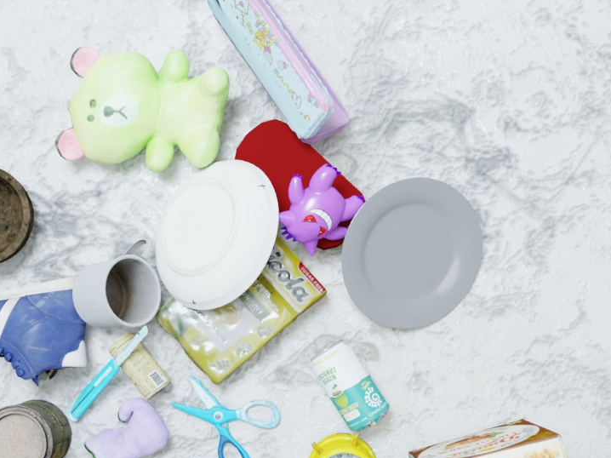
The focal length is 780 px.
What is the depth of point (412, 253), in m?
0.907
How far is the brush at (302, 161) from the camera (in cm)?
94.0
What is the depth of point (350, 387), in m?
0.894
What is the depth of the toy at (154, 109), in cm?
93.5
